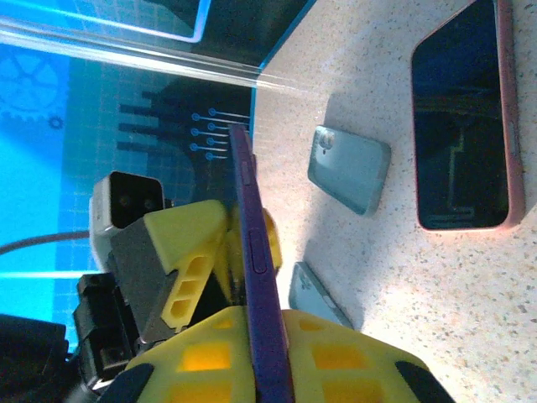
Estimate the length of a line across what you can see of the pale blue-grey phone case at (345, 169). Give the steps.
Physical size ≈ 7.5 cm
Edge pixels: (338, 199), (355, 134)
Size in the image = √((355 − 338)² + (199 − 134)²) = 67 px
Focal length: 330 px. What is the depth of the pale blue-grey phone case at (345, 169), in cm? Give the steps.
Distance = focal length × physical size / size in the image = 330 × 7.5 / 67 = 36.9 cm
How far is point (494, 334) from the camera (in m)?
0.196
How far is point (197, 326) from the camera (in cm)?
8.0
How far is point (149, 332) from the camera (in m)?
0.149
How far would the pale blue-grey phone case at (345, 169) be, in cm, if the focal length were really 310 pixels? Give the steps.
Distance = focal length × physical size / size in the image = 310 × 7.5 / 67 = 34.7 cm
